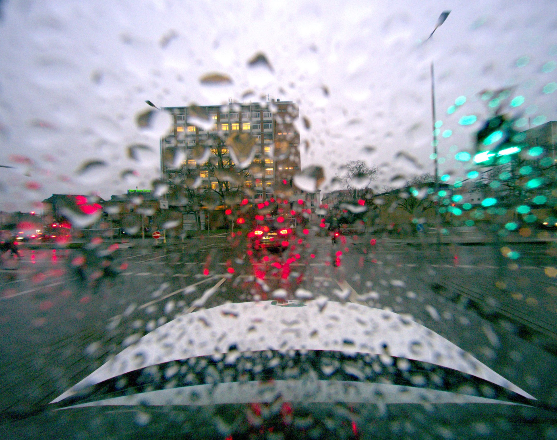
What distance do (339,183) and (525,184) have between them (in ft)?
113

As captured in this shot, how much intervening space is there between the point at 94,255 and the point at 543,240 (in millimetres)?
17909

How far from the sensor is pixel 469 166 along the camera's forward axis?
13.7 ft

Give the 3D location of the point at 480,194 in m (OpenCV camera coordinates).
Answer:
(62.62, -7.87, 65.01)

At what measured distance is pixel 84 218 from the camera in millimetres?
45698

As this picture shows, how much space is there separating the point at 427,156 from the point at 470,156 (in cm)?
73

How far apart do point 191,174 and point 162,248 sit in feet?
81.0

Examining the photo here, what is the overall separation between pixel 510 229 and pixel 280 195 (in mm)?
51517

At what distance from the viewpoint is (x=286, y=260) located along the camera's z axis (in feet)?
34.7

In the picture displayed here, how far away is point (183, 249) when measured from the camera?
20586 mm

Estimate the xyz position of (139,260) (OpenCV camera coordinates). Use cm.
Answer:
(-1079, 309, 1716)

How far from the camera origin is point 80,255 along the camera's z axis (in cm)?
273

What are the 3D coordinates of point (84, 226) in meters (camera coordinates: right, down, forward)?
(-39.63, 1.32, 45.60)

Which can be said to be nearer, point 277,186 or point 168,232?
point 168,232

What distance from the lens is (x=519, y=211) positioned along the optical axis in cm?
3360

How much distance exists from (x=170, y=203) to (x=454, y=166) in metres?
20.7

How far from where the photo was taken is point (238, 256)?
10182 mm

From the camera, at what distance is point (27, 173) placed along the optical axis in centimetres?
1506

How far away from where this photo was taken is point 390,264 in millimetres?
6825

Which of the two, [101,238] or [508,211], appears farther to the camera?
[508,211]

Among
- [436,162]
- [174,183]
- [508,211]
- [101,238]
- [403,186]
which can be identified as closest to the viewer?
[101,238]

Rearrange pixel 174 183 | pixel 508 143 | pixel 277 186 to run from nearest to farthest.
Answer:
pixel 508 143 → pixel 174 183 → pixel 277 186

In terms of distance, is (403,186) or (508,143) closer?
(508,143)
